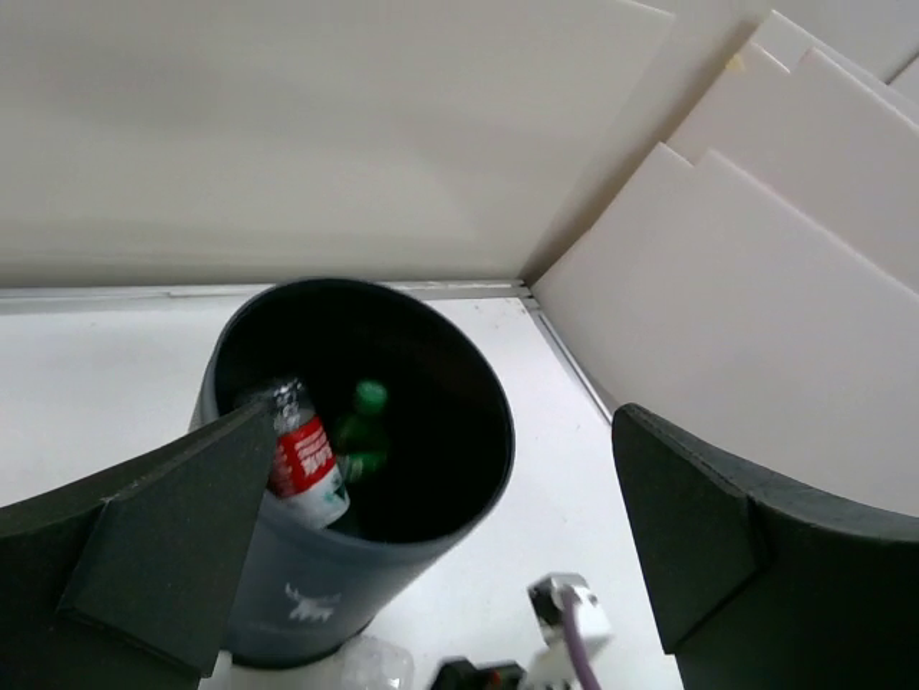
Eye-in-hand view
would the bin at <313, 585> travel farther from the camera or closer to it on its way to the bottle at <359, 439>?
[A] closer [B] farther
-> B
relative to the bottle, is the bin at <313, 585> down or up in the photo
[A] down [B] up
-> A
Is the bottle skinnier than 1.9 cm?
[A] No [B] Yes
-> A
